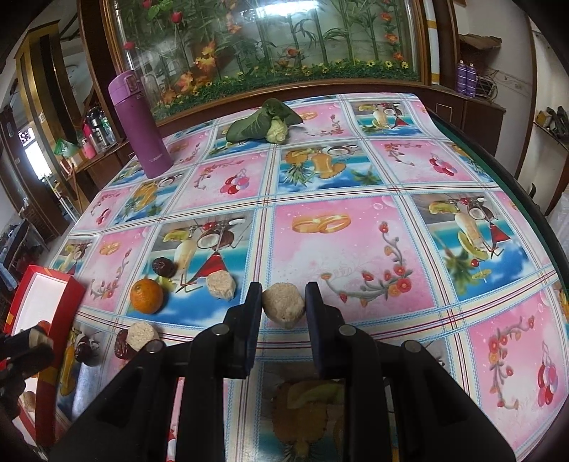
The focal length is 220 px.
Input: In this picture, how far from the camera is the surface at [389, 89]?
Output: 0.878 m
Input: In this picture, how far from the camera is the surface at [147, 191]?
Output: 0.339 m
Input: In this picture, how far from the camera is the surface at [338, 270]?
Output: 0.163 m
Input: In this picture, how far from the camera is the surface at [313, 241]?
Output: 0.187 m
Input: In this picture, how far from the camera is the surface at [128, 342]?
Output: 0.127 m
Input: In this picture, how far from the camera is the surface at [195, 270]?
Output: 0.189 m
